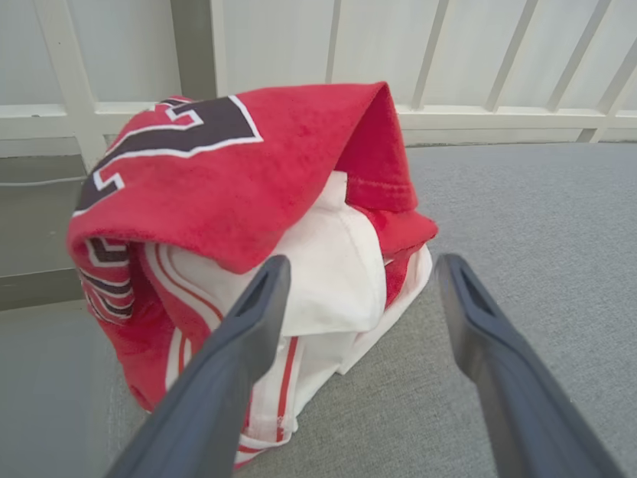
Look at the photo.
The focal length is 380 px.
[INFO] point <609, 40> camera depth: 32.3 in.
[INFO] line length point <466, 243> to point <567, 265>: 3.0 in.
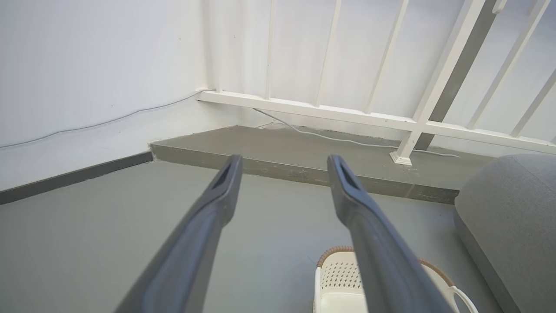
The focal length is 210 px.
[INFO] point <477, 13> camera depth: 23.1 in.
[INFO] line length point <238, 91> to point <180, 165>: 15.6 in.
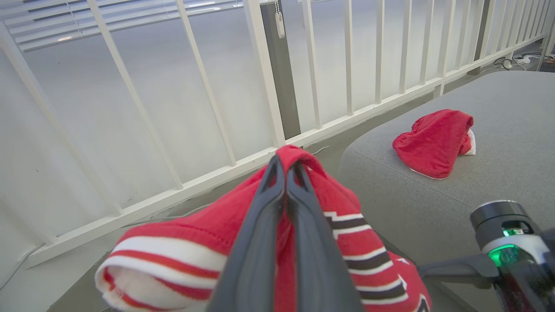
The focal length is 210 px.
[INFO] point <357, 73> camera depth: 41.3 in.
[INFO] line length point <418, 15> to point <357, 73>: 20.0 in.
